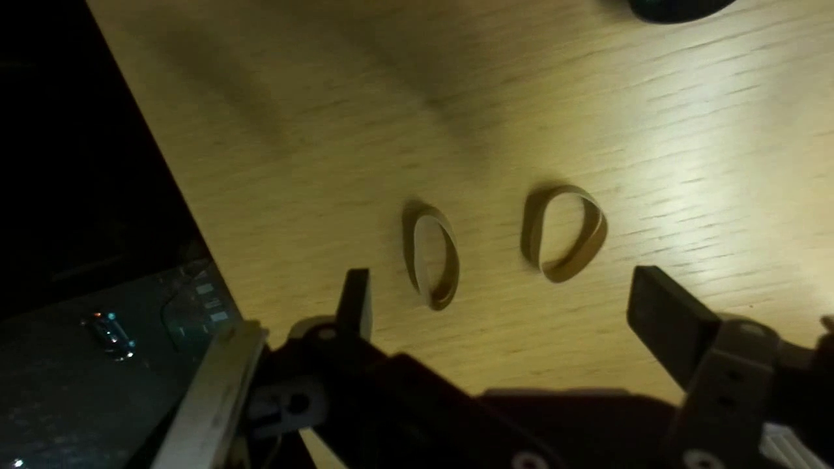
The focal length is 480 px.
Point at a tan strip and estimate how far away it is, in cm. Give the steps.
Position in the image: (560, 269)
Edges: (528, 259), (592, 198)
Size in the image = sqrt((592 - 528)**2 + (259 - 198)**2) = 88 px
Actual size ~ 4.5 cm
Distance from the camera = focal length * actual size / size in the image = 480 * 4.5 / 88 = 24.5 cm
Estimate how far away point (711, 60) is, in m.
0.216
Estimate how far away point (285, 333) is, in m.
0.283
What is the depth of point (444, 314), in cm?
27.0
